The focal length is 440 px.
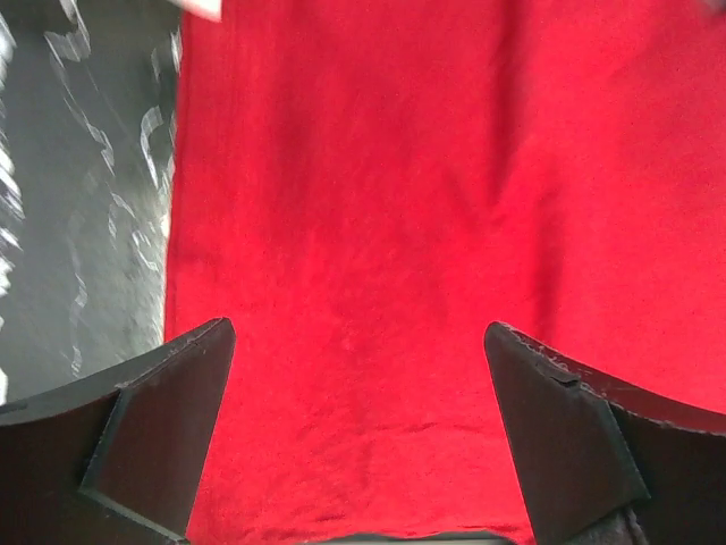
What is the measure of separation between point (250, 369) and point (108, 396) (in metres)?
0.229

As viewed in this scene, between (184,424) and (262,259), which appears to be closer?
(184,424)

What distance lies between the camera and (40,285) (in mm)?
266

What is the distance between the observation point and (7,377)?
10.86 inches

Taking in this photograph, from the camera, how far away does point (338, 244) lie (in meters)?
0.288

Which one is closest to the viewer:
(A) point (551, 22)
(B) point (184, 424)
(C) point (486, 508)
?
(B) point (184, 424)

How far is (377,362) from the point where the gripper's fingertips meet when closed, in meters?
0.175

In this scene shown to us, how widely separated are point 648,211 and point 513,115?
0.436 ft

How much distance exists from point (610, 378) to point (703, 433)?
0.126 ft

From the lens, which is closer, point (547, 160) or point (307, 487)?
point (547, 160)

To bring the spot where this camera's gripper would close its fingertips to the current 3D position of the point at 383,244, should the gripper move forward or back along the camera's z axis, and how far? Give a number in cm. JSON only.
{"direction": "forward", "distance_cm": 14.5}

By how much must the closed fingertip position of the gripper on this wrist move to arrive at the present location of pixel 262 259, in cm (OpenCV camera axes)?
(-6.3, -3.0, 13.4)

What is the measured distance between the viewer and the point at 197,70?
0.828ft

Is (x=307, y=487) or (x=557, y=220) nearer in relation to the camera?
(x=557, y=220)

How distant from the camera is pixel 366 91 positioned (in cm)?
27.0

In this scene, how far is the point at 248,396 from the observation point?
0.309 meters

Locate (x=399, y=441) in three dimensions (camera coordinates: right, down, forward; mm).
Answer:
(27, 127, 340)

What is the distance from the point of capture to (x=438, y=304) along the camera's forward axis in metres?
0.313

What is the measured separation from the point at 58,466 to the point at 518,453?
106mm

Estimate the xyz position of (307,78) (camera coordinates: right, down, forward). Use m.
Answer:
(-0.034, -0.118, 0.262)

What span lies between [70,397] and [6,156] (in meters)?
0.240

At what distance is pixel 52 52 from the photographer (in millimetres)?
238

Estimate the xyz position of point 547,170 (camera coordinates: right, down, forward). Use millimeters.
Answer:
(126, -73, 303)

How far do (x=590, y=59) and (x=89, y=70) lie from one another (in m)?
0.307

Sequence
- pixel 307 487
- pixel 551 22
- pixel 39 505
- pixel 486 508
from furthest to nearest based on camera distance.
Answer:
pixel 486 508 > pixel 307 487 > pixel 551 22 > pixel 39 505

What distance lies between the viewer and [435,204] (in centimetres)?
29.3

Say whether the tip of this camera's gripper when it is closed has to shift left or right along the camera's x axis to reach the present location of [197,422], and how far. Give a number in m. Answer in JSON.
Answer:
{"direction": "left", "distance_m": 0.043}
